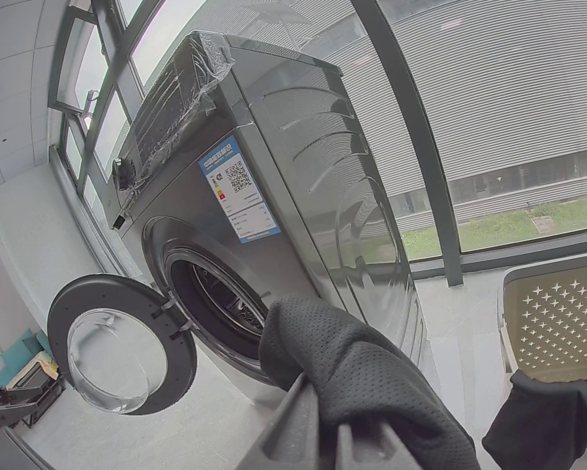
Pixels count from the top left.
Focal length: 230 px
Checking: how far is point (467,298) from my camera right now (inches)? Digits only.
27.8
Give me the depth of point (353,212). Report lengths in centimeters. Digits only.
36.6
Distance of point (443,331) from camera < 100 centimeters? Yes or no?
Yes
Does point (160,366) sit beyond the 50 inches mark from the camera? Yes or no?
No
